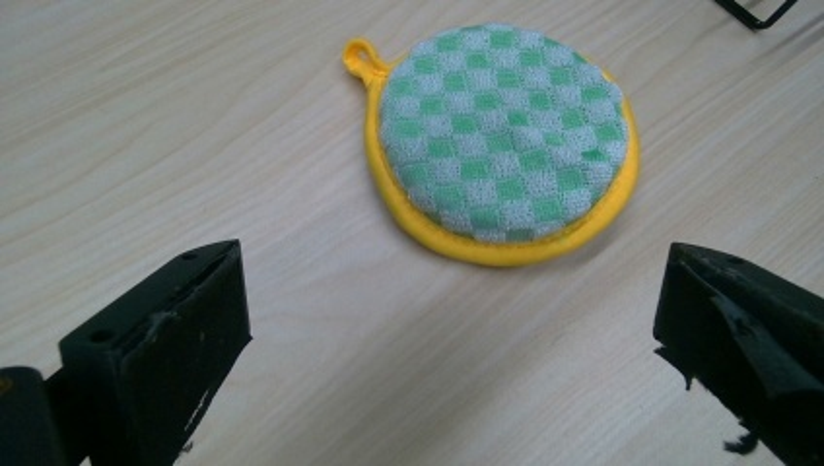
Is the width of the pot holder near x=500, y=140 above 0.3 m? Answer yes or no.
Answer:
No
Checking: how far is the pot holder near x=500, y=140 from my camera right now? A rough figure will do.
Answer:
It's about 18 cm away.
